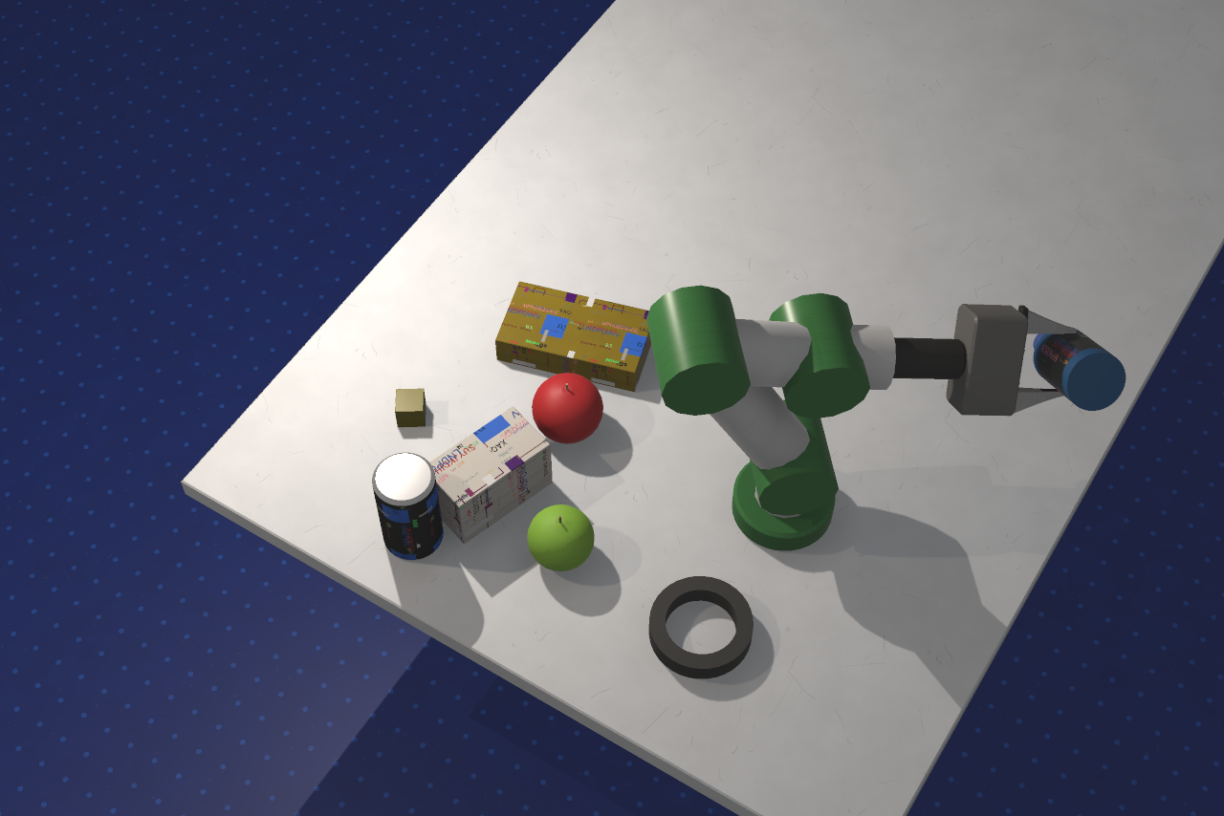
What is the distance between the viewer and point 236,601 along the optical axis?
2.65 meters

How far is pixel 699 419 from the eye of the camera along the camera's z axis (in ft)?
6.67

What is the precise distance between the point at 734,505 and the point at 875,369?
275mm

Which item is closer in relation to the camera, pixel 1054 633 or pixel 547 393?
pixel 547 393

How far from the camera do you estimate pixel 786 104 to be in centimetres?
231.9

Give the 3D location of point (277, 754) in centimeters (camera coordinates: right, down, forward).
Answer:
(-47.5, 49.3, 251.0)

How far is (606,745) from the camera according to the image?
2.52 meters

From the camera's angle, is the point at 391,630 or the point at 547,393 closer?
the point at 547,393

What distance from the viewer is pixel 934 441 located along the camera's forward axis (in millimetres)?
2017

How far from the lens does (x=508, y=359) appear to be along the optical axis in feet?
6.80

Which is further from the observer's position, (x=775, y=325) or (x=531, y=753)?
(x=531, y=753)

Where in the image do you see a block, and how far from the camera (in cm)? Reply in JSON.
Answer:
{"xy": [410, 407], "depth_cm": 200.4}

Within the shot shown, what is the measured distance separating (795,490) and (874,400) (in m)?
0.25

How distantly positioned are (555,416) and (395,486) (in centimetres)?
21.6

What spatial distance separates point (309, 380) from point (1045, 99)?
40.59 inches

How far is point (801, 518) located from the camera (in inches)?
75.50

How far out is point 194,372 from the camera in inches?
113.83

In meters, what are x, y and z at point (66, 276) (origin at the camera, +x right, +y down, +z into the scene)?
(-0.928, -0.224, 3.005)
